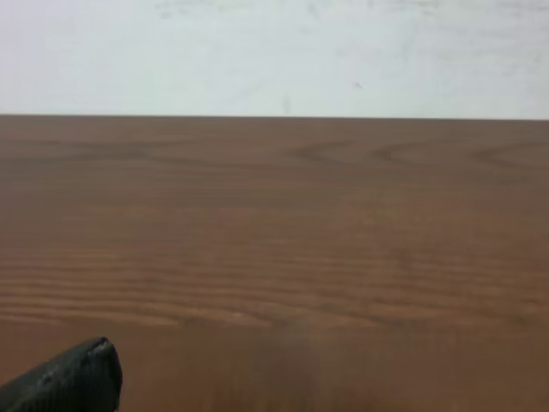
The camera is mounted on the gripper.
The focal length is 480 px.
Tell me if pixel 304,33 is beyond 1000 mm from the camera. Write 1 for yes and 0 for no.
0
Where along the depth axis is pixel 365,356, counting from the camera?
296 mm.
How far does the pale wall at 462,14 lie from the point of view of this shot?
508 mm.
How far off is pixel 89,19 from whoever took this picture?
599 mm.
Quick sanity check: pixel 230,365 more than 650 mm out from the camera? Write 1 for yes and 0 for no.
0
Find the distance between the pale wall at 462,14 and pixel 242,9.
250 mm.
